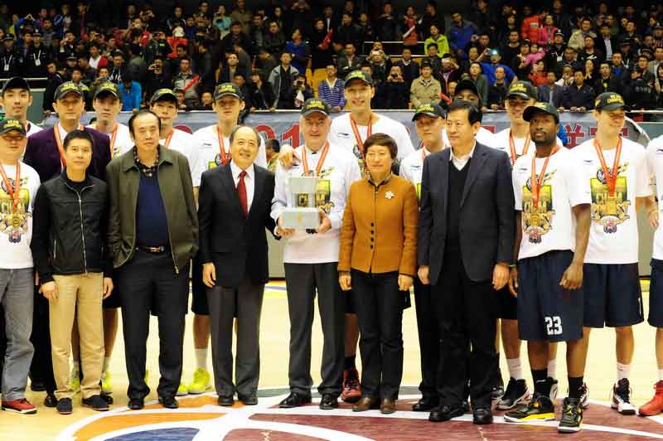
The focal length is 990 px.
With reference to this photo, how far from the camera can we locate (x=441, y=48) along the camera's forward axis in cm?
2002

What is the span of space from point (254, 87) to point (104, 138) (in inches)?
372

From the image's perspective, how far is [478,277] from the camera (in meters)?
6.62

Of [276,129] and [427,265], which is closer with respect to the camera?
[427,265]

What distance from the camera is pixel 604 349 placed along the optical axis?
9.27m

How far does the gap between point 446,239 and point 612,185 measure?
4.21 ft

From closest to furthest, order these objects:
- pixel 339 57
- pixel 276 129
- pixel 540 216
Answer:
pixel 540 216 < pixel 276 129 < pixel 339 57

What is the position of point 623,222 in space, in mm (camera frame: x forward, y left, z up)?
(6938, -2040, -14)

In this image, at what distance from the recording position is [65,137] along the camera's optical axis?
734cm

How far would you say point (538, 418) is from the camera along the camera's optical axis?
6734 millimetres

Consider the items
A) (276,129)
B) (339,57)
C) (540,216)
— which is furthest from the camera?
(339,57)

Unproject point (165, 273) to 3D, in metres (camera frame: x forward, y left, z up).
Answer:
(7.18, 1.20, -0.38)

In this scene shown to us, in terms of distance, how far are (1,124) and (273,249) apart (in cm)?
700

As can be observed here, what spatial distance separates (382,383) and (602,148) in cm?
228

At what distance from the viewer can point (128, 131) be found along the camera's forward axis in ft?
26.3

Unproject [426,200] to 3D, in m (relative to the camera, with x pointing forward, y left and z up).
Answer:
(6.83, -0.65, 0.14)

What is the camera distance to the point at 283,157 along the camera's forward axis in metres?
7.32

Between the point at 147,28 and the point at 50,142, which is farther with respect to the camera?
the point at 147,28

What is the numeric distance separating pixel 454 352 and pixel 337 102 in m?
10.1

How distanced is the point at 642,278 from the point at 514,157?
708 cm

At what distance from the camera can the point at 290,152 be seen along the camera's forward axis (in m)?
7.33

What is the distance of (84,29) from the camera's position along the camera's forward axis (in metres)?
21.4

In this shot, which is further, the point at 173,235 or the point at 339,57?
the point at 339,57
